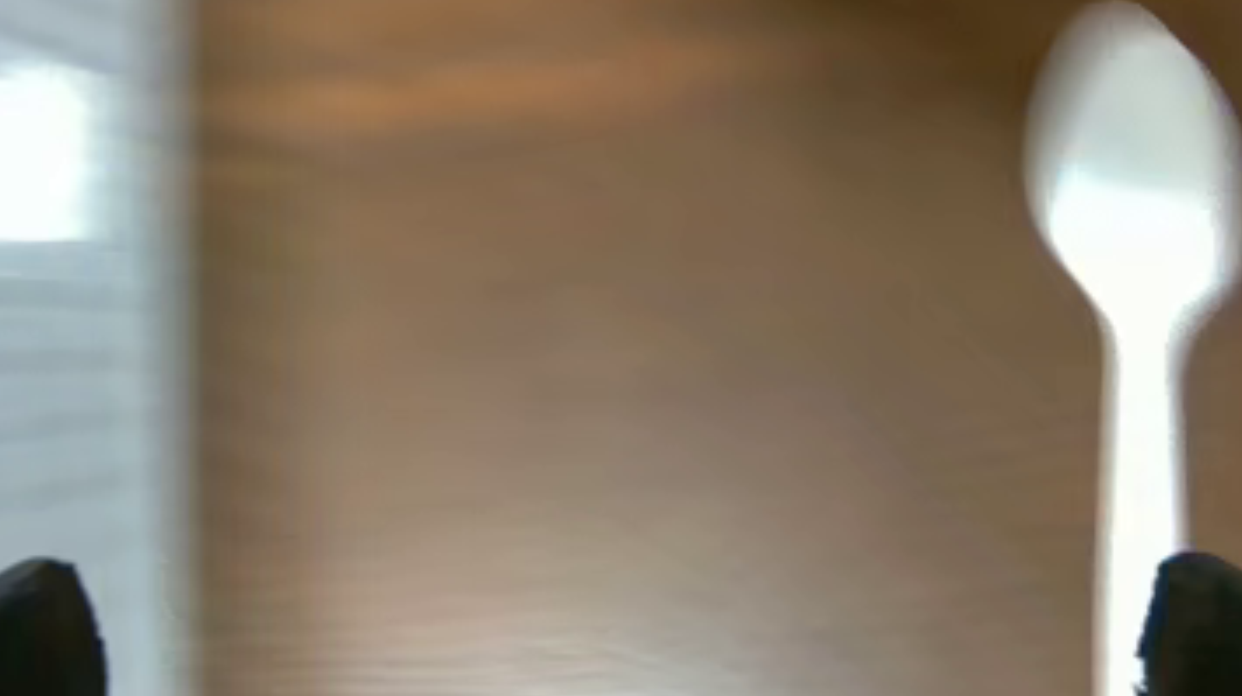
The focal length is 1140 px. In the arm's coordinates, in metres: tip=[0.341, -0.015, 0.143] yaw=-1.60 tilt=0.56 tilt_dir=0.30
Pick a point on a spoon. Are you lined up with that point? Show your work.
Spoon: at (1135, 131)
Spot straight below the gripper: (741, 469)
Offset right in the image ~ 0.081 m
Offset up in the image ~ 0.070 m
Image right, in the arm's axes = (cos(yaw), sin(yaw)) = (cos(-1.60), sin(-1.60)) = (-0.029, -1.000)
Image up, in the arm's axes = (-sin(yaw), cos(yaw)) = (1.000, -0.029)
Move = offset right * image right + offset up * image up = 0.081 * (-0.029, -1.000) + 0.070 * (1.000, -0.029) = (0.068, -0.083) m
Target = tip + move = (0.341, -0.015) + (0.068, -0.083) = (0.409, -0.098) m
Distance to move = sqrt(0.068**2 + (-0.083)**2) = 0.107 m
Lined up (within 0.02 m)? 0.107 >= 0.02, so no
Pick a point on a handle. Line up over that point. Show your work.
Handle: at (1142, 473)
Spot straight below the gripper: (741, 469)
Offset right in the image ~ 0.080 m
Offset up in the image ~ 0.001 m
Image right, in the arm's axes = (cos(yaw), sin(yaw)) = (cos(-1.60), sin(-1.60)) = (-0.029, -1.000)
Image up, in the arm's axes = (-sin(yaw), cos(yaw)) = (1.000, -0.029)
Move = offset right * image right + offset up * image up = 0.080 * (-0.029, -1.000) + 0.001 * (1.000, -0.029) = (-0.001, -0.080) m
Target = tip + move = (0.341, -0.015) + (-0.001, -0.080) = (0.340, -0.095) m
Distance to move = sqrt((-0.001)**2 + (-0.080)**2) = 0.080 m
Lined up before moving (within 0.02 m)? 0.080 >= 0.02, so no
